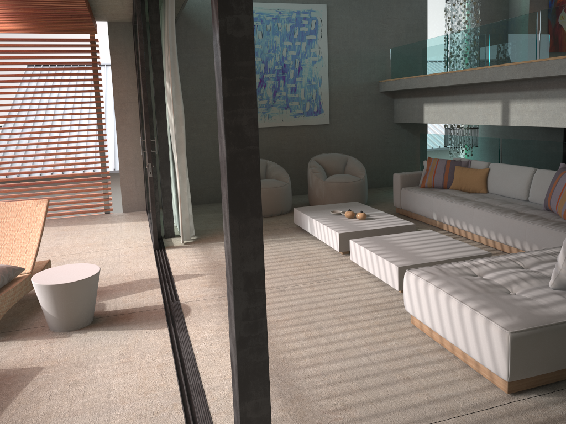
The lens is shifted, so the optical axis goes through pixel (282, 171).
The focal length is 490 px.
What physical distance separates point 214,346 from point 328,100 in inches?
238

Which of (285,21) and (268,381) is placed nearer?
(268,381)

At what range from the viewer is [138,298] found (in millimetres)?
4150

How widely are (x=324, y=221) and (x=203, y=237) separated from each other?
154 centimetres

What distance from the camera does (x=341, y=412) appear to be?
247 cm

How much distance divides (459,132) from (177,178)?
5.59 metres

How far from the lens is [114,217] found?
24.4ft

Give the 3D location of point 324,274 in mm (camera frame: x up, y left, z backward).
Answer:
(-954, -381, -4518)

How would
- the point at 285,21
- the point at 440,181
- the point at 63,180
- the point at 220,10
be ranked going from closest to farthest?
1. the point at 220,10
2. the point at 440,181
3. the point at 63,180
4. the point at 285,21

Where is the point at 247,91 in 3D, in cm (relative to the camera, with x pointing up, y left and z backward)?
(27, 12, -169)

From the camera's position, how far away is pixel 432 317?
3.07 m

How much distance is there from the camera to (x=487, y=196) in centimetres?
588

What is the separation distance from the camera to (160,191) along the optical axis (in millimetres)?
7926

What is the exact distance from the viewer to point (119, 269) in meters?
4.94

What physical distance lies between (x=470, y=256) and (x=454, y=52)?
4.02 metres

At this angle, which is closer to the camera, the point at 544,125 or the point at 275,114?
the point at 544,125

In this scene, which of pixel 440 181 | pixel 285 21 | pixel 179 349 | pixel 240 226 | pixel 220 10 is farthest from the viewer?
pixel 285 21

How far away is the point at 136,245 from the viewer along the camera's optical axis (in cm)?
583

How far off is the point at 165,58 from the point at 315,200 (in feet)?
9.97

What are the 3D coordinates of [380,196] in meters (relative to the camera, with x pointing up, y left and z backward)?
(-0.43, -1.64, -8.22)

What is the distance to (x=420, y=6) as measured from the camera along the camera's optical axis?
8969 mm

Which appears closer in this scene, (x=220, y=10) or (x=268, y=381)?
(x=220, y=10)

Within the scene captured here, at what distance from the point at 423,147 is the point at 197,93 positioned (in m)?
4.26
